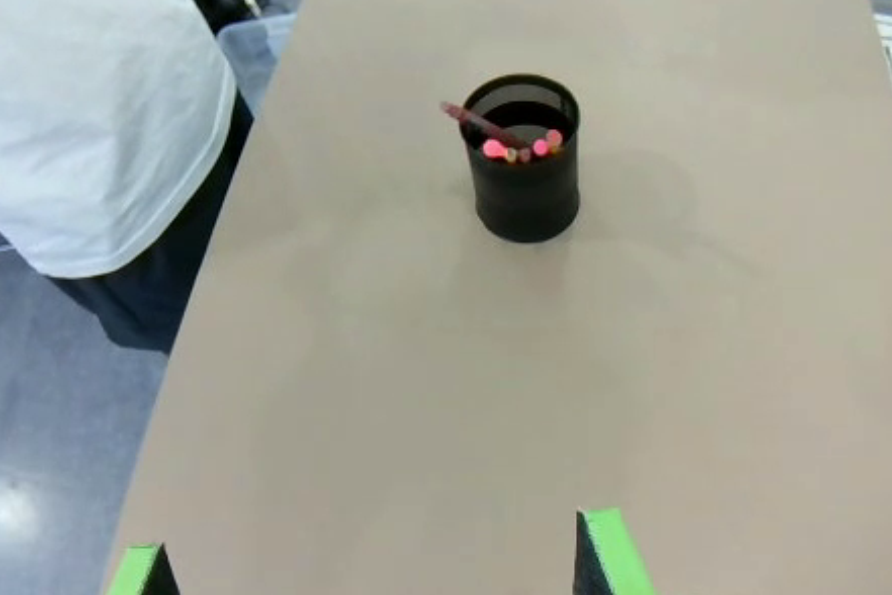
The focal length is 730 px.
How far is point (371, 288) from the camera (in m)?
0.566
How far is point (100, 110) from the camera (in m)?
0.615
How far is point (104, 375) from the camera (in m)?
1.750
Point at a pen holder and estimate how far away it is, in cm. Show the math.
Location: (526, 201)
Opposite edges: (520, 75), (520, 241)
Apparent span = 241 - 75 = 166 px
Real span: about 12.4 cm
Distance = focal length * real span / apparent span = 730 * 12.4 / 166 = 54.5 cm
